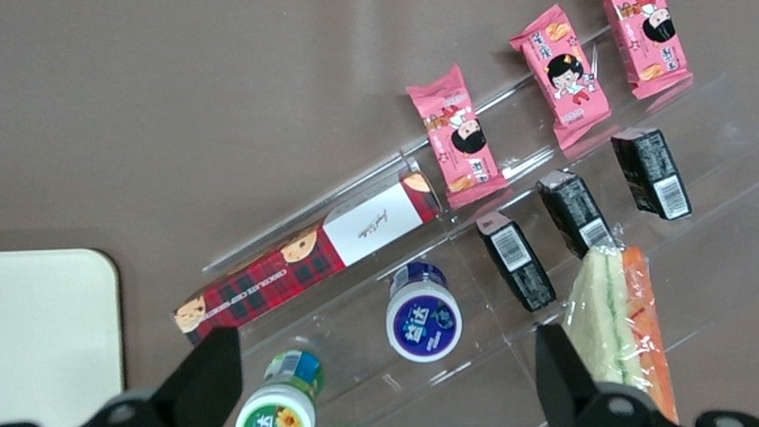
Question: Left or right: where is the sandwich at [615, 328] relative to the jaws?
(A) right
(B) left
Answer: A

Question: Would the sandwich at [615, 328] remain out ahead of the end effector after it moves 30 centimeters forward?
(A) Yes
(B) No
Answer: B

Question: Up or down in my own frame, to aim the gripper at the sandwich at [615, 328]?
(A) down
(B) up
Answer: A

